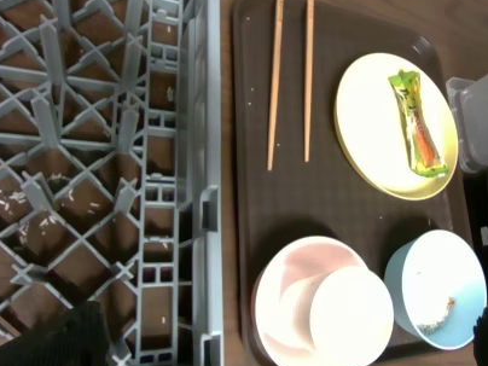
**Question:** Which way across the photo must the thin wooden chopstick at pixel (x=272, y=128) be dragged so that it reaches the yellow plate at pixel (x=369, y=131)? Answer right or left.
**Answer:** right

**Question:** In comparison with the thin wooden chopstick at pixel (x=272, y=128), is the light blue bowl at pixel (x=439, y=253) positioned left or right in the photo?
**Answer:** right

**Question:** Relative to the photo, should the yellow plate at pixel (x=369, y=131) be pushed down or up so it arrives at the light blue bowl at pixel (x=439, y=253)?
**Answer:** down

